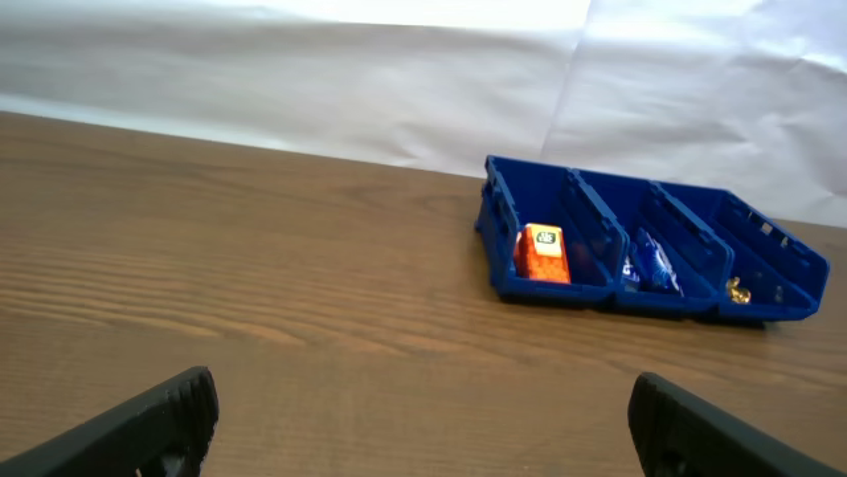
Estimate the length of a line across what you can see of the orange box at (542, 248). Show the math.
Real size ≈ 5.3 cm
Edges: (542, 225), (542, 280)
Apparent size = 280 − 225 = 55 px
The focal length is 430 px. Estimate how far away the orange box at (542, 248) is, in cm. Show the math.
Depth = focal length × real size ÷ apparent size = 430 × 5.3 ÷ 55 = 41.4 cm
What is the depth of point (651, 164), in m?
0.61
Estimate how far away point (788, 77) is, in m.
0.55
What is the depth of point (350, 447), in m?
0.26
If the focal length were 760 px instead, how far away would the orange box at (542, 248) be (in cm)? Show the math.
Depth = focal length × real size ÷ apparent size = 760 × 5.3 ÷ 55 = 73.2 cm
